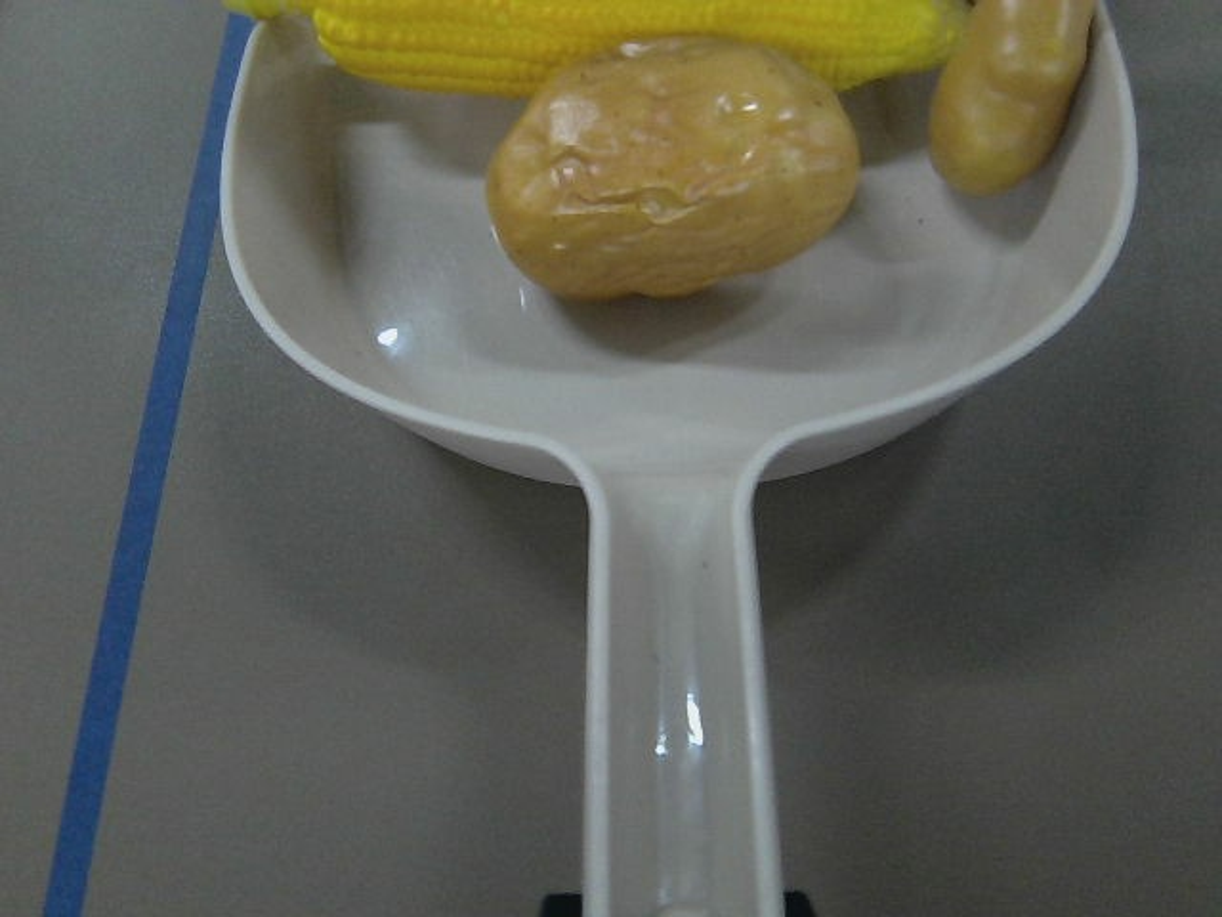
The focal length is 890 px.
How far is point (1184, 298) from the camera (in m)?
0.243
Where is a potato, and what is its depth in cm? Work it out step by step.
Pixel: (673, 167)
Edges: (492, 222), (841, 109)
Apparent size = sqrt((841 - 492)^2 + (222 - 109)^2) = 367 px
Actual size: about 8.7 cm
Distance = focal length * actual size / apparent size = 890 * 8.7 / 367 = 21.1 cm
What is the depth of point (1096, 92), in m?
0.213
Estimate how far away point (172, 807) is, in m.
0.222
